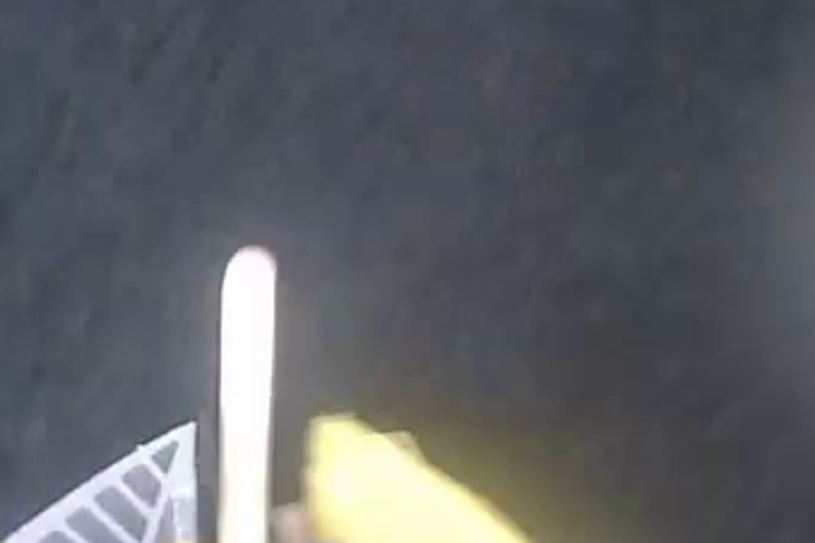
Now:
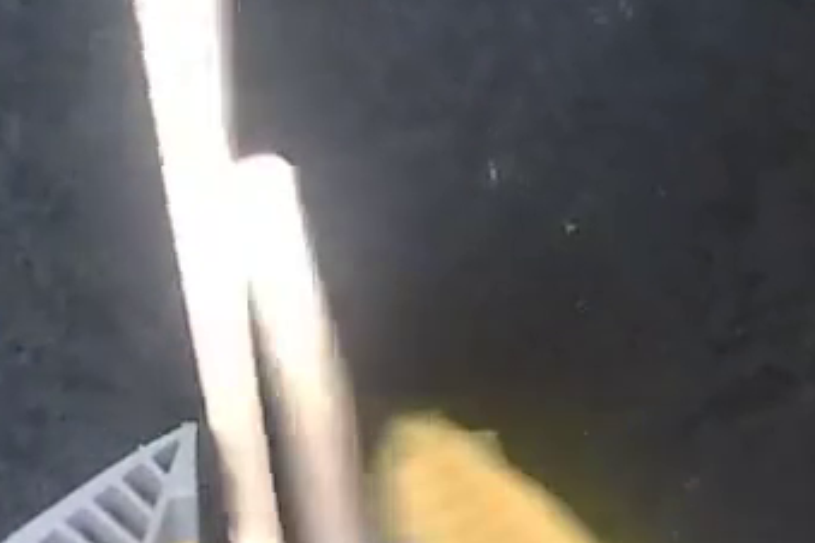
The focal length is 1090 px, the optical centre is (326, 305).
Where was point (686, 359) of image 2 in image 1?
out of view
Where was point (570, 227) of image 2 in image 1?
out of view
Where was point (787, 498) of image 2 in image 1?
out of view
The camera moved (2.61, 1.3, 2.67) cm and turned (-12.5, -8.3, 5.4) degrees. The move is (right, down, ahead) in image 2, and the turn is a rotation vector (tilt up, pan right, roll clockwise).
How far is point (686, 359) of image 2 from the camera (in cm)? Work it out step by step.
Same point in image 1: out of view, so can't triangulate
Estimated depth ~ 12.6 cm
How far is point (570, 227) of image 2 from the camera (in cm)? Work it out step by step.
Same point in image 1: out of view, so can't triangulate
Estimated depth ~ 11.9 cm
